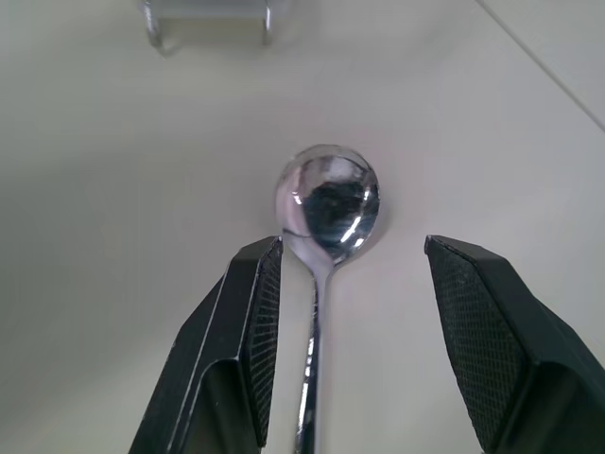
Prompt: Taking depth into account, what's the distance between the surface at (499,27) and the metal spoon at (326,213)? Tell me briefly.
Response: Straight line: 187 mm.

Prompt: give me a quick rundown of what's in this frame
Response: A shiny metal spoon lies on a plain pale surface, with its handle running out of the bottom of the frame. Two dark gripper fingers come in from the bottom, one on each side of the handle. A blurry silvery object with two short prongs is cut off at the top edge, and a thin dark line crosses the upper right corner.

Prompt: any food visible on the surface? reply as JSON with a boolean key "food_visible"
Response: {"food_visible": false}

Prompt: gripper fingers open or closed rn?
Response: open

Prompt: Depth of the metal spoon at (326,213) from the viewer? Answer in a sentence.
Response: It's roughly 151 mm from the lens.

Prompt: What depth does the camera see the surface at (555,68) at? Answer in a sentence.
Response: It's about 227 mm away.

